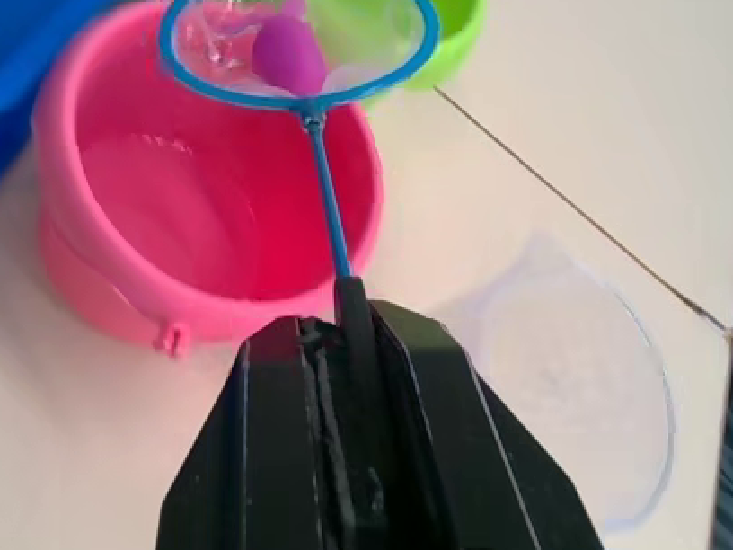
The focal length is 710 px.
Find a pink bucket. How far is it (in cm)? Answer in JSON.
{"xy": [200, 200], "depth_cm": 29.2}
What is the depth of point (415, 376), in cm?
7.1
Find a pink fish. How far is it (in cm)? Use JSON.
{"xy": [293, 54], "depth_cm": 19.0}
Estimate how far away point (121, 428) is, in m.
0.264
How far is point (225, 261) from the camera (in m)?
0.290
